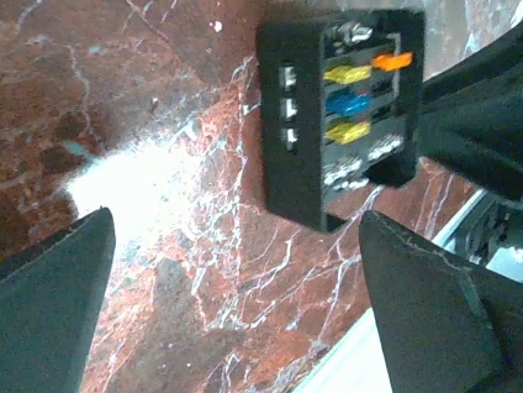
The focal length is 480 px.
Is the target, the blue fuse @ 342,103, left or right of where the fingers are?
(1) left (2) right
Answer: 2
The yellow fuse @ 342,134 is to the right of the end effector, true?
(1) No (2) Yes
Answer: 2
Teleop check — nudging the hand 28mm forward, would it still be short of the yellow fuse @ 342,134?
(1) Yes (2) No
Answer: 1
From the tips of the fingers, how far forward along the approach axis is the blue fuse @ 342,103?
(1) 32mm (2) 63mm
Answer: 2
